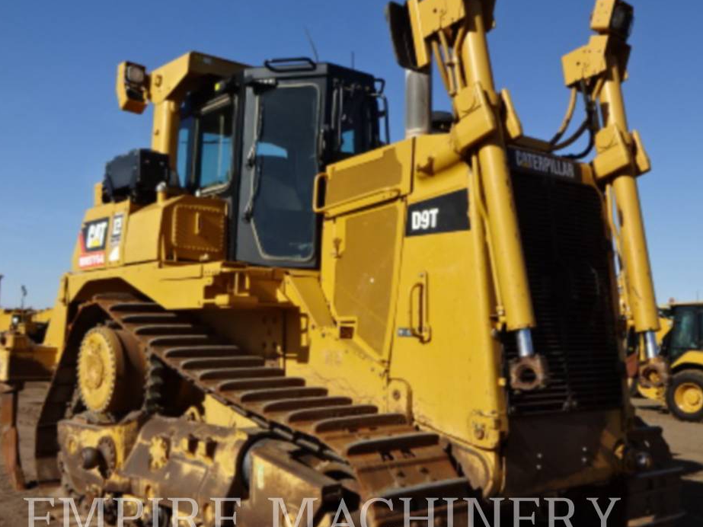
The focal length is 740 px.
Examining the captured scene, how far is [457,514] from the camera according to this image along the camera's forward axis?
3.97 meters

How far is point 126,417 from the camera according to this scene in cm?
602

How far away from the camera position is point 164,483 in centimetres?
513

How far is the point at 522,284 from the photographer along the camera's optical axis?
421 centimetres

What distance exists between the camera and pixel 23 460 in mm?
9140

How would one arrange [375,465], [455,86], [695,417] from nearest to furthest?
[375,465] → [455,86] → [695,417]

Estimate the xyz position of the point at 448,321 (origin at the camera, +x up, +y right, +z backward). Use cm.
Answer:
(-35, 58, -447)

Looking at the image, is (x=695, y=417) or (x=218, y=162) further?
(x=695, y=417)

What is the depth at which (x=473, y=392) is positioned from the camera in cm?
428

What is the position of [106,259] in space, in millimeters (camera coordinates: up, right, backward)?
(40, -2285, -6779)

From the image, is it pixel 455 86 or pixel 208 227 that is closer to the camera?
pixel 455 86

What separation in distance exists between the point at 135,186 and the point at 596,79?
12.3 feet

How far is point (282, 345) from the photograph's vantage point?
216 inches

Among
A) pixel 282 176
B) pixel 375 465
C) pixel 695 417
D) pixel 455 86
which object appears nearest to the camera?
pixel 375 465

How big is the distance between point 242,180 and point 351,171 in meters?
1.03

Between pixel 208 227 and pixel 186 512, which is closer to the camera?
pixel 186 512

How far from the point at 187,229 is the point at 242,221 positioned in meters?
0.46

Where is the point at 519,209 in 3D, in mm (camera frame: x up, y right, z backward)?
(335, 1062, -4811)

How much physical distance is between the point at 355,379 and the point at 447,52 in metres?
2.17

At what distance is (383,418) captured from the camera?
4492mm

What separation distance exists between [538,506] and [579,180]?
7.32 ft

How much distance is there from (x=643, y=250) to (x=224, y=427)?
10.2ft

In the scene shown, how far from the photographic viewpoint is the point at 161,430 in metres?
5.49
